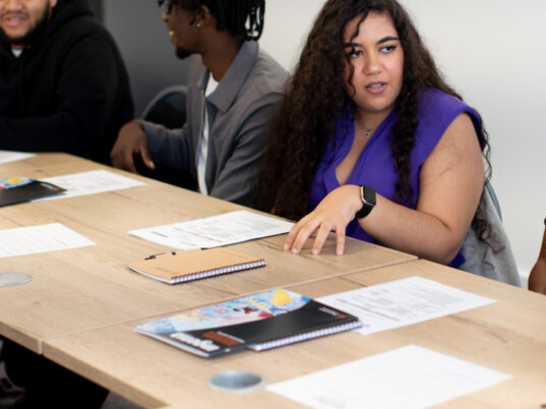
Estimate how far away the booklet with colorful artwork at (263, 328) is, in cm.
148.3
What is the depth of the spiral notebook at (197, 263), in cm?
182.0
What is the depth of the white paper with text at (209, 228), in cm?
212.3
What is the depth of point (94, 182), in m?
2.619
